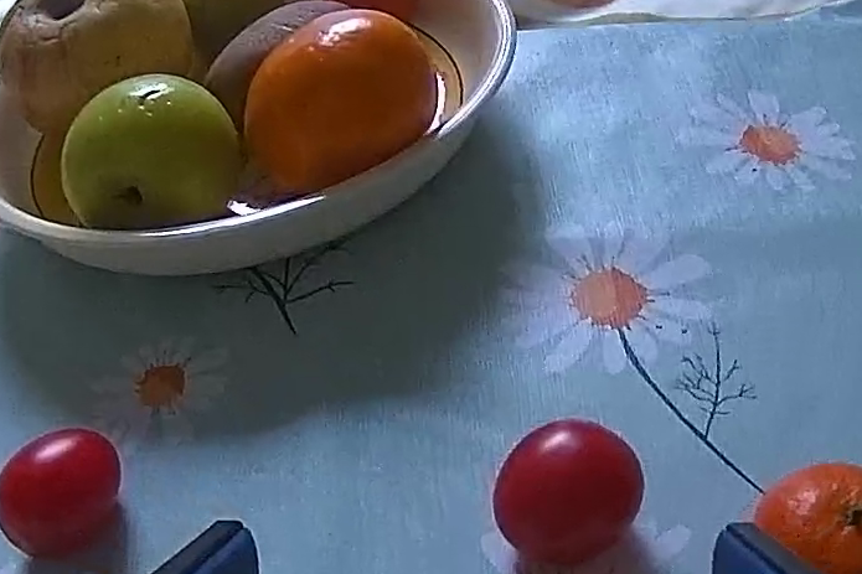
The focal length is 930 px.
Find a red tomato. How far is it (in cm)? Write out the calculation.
Position in the image: (567, 487)
Edge pixels: (494, 492), (643, 492)
Apparent size = 643 - 494 = 149 px
Actual size ≈ 3.2 cm
Depth = focal length * actual size / apparent size = 930 * 3.2 / 149 = 20.0 cm
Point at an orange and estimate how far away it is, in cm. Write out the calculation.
Position in the image: (346, 91)
Edge pixels: (245, 143), (427, 52)
Apparent size = sqrt((427 - 245)^2 + (143 - 52)^2) = 203 px
Actual size ≈ 5.9 cm
Depth = focal length * actual size / apparent size = 930 * 5.9 / 203 = 27.0 cm
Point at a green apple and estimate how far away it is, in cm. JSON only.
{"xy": [154, 151], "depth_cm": 24.9}
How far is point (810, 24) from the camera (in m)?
0.371
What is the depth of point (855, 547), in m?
0.171
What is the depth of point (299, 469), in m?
0.229
